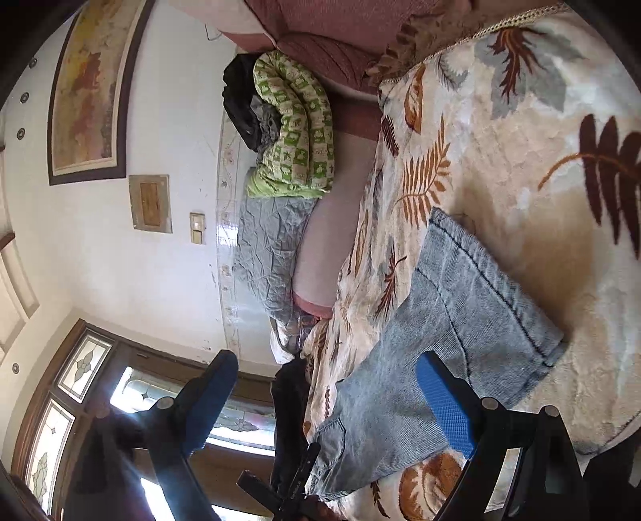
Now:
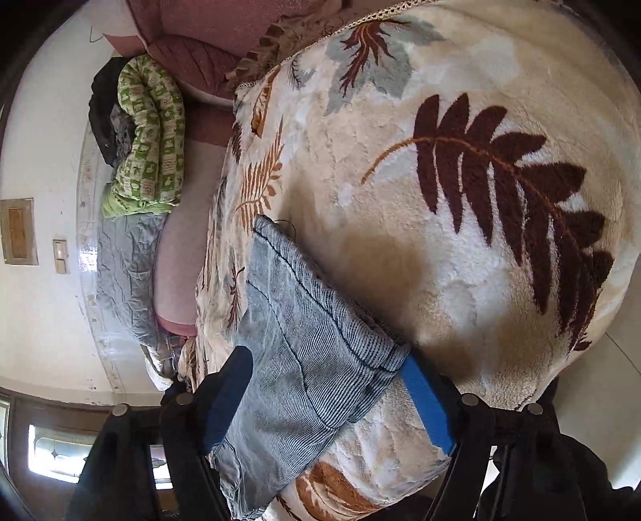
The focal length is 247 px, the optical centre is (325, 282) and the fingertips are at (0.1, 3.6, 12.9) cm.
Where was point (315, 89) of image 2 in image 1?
[474, 92]
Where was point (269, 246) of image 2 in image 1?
[447, 238]
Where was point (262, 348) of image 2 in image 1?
[419, 335]
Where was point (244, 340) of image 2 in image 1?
[400, 326]
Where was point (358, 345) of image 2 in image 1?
[537, 332]
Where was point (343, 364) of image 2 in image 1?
[514, 352]
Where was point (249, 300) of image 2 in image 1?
[412, 288]
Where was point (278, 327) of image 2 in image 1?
[446, 315]
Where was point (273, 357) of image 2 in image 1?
[435, 343]
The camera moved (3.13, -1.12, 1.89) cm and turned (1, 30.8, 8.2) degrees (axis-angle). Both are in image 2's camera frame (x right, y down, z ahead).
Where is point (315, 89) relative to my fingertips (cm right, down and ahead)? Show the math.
Match in image 1: (474, 92)
Lens distortion: too large to triangulate
Estimated depth ≈ 18.8 cm
Right of the camera ≈ -1.0 cm
Down from the camera ≈ -19.1 cm
Offset = (right, down, depth) - fingertips = (-1.0, -19.1, 18.8) - (0.1, 3.6, 12.9) = (-1.1, -22.7, 5.9) cm
Is that point where the fingertips would close? no
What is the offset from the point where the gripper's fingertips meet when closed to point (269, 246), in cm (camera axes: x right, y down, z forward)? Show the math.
Match in image 1: (447, 238)
Lens distortion: too large to triangulate
Estimated depth ≈ 18.8 cm
Right of the camera ≈ -4.4 cm
Down from the camera ≈ -2.8 cm
Offset = (right, down, depth) - fingertips = (-4.4, -2.8, 18.8) - (0.1, 3.6, 12.9) = (-4.5, -6.4, 5.9) cm
Is that point where the fingertips would close? no
